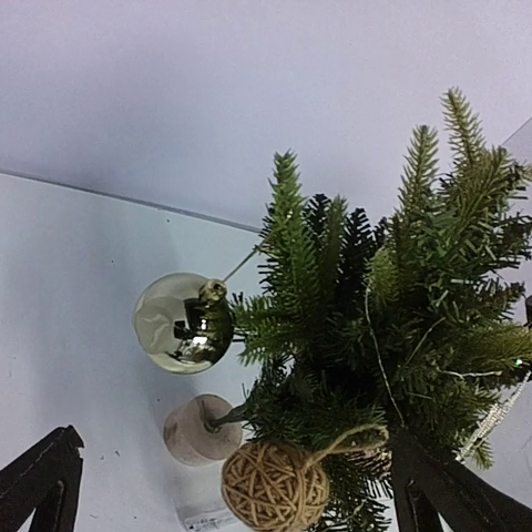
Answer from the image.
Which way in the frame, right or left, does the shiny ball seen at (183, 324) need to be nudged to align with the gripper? Right
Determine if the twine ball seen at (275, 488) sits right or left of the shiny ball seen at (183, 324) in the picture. Right
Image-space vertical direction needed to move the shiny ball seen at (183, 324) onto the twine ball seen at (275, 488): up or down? Down
